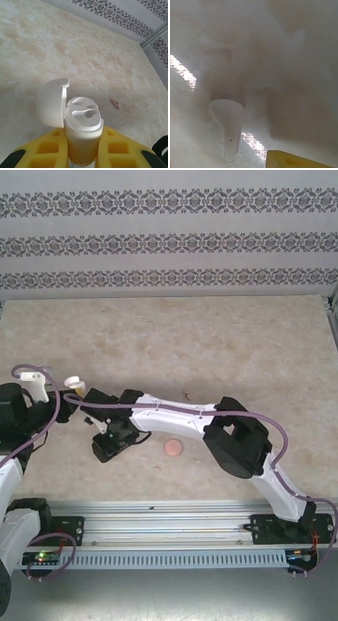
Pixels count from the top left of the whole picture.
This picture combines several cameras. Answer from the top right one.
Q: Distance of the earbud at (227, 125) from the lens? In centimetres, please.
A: 10.9 cm
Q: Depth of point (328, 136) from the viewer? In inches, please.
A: 4.2 in
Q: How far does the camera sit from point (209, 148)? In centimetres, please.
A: 11.4 cm
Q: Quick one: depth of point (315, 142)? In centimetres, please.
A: 10.7 cm
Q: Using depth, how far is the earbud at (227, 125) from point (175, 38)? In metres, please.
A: 0.049 m
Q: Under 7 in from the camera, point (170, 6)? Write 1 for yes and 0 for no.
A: 1
